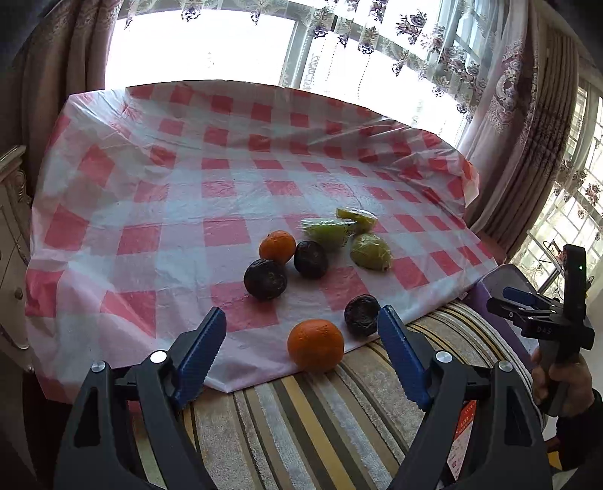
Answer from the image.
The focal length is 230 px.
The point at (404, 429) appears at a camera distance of 11.9 cm.
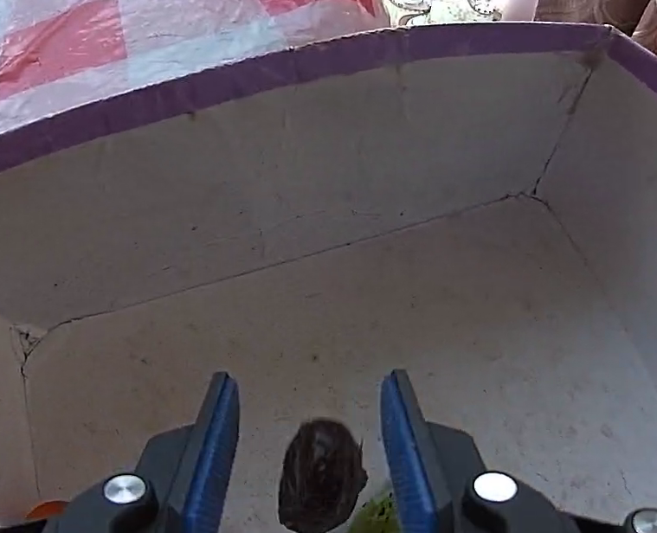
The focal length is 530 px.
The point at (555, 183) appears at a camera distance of 26.9 cm.
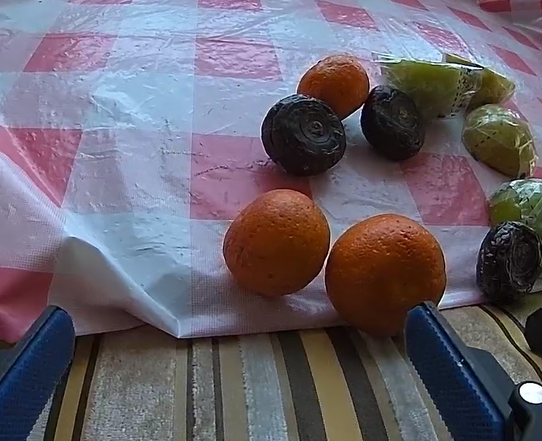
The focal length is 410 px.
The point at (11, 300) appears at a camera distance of 10.8 cm.
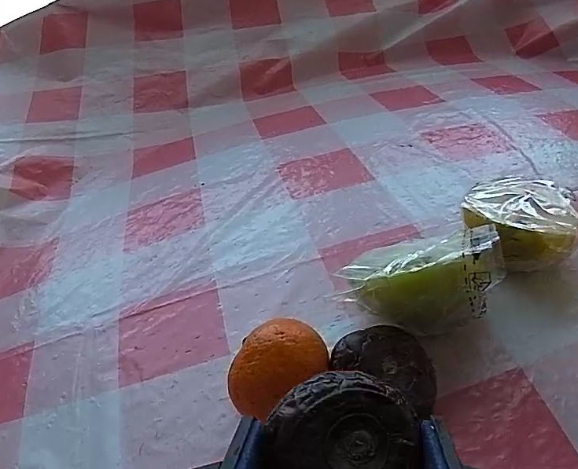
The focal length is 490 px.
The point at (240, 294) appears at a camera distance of 24.7 cm.
